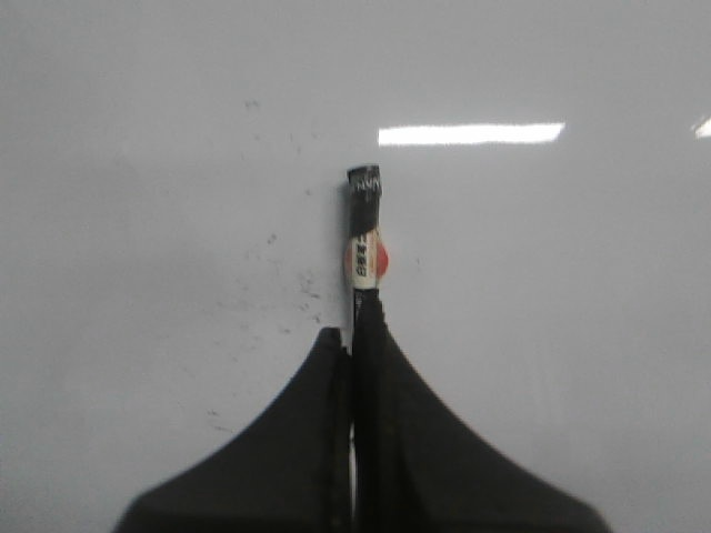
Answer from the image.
the surface at (x=128, y=334) depth from viewpoint: 37.9 cm
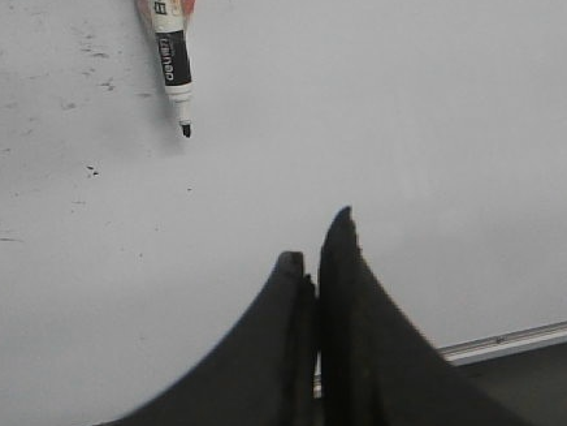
the surface at (x=171, y=327) depth from viewpoint: 42.0 cm
